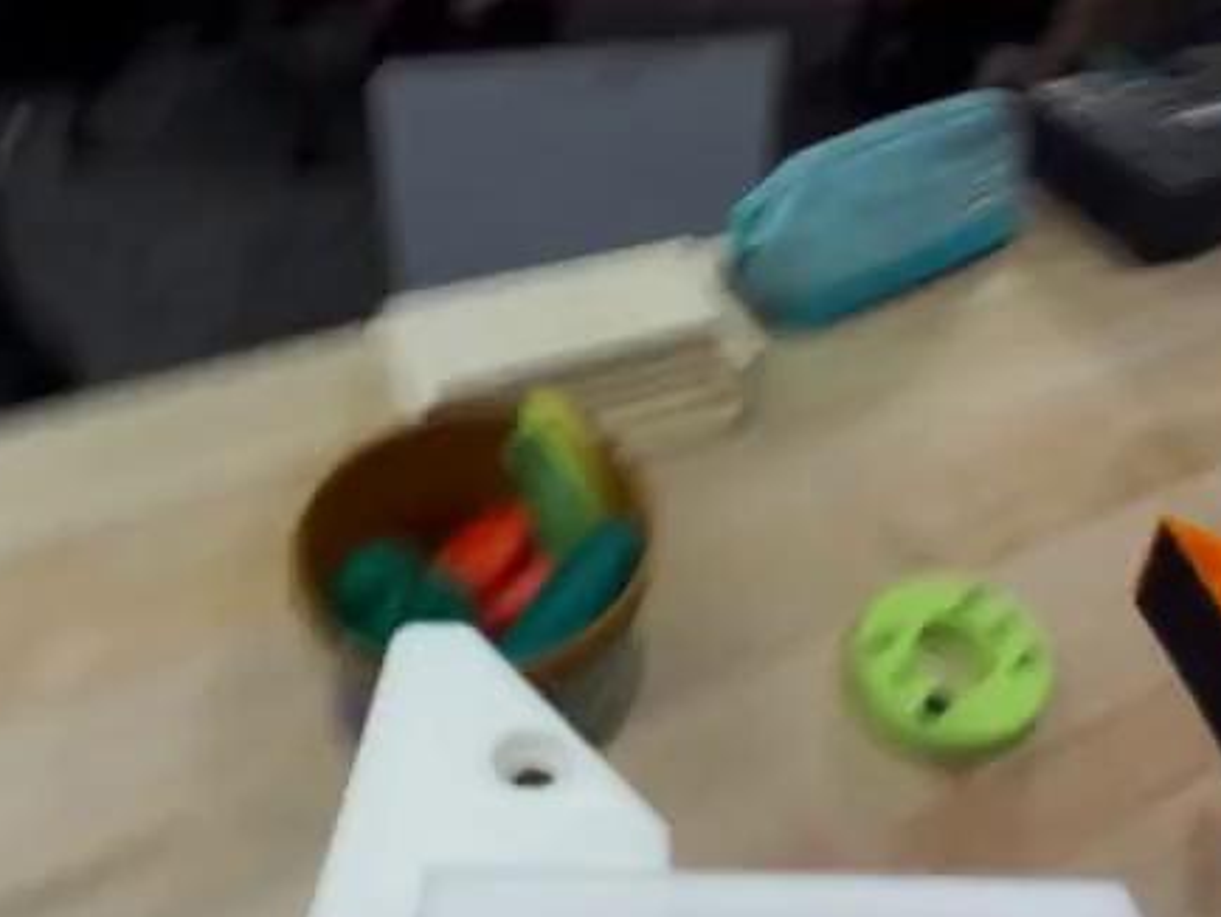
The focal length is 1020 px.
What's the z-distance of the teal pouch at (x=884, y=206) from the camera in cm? about 63.7 cm
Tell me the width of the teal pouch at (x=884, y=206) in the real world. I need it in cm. about 10.6 cm
